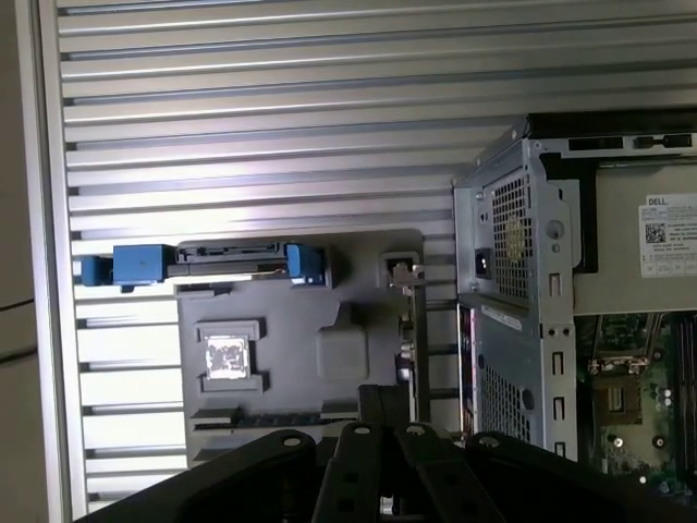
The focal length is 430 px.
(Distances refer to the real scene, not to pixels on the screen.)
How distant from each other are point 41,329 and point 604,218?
44.9cm

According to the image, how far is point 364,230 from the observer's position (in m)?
0.38

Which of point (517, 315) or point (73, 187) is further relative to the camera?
point (73, 187)

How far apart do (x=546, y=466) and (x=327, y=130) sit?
0.33 metres

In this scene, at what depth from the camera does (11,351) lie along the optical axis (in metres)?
0.59

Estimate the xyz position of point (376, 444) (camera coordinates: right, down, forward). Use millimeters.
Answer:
(7, 44, 106)

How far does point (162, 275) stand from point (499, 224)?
0.22 metres

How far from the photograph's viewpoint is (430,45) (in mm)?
373

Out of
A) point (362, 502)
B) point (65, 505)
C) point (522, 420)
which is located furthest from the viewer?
point (65, 505)

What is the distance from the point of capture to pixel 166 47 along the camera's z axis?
379 millimetres

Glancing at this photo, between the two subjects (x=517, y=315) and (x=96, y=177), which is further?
(x=96, y=177)

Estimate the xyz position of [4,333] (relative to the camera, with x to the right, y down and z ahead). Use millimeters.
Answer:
(-963, 190, 1191)

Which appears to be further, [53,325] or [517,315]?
[53,325]

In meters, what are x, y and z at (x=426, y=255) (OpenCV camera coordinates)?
(0.068, -0.009, 0.379)

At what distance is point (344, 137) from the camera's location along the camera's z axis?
14.85 inches

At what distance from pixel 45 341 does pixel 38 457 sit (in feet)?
3.66

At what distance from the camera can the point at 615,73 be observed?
36.9cm

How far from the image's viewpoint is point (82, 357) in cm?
38.5

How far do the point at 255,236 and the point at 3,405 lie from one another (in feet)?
4.18

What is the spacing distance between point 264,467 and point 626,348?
369 millimetres

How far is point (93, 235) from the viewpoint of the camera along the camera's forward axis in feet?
1.26

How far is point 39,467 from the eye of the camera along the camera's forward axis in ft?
3.94

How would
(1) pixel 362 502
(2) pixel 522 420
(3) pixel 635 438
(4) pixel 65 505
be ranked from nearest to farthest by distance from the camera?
(1) pixel 362 502 < (2) pixel 522 420 < (3) pixel 635 438 < (4) pixel 65 505
